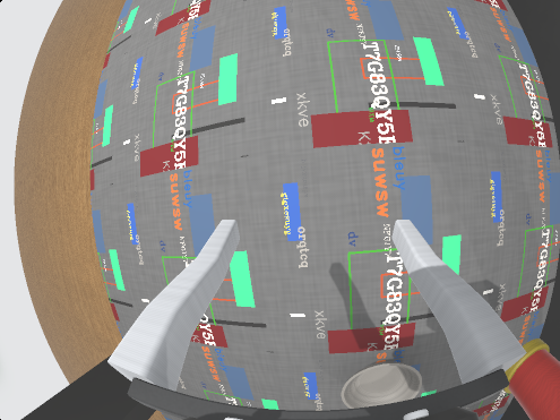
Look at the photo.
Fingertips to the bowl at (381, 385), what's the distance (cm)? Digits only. 22.6
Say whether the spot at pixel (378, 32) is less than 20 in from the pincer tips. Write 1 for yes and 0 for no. 1
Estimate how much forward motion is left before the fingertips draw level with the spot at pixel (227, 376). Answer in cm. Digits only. 1.0
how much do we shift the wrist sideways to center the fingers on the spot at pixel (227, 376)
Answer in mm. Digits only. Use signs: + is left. +107
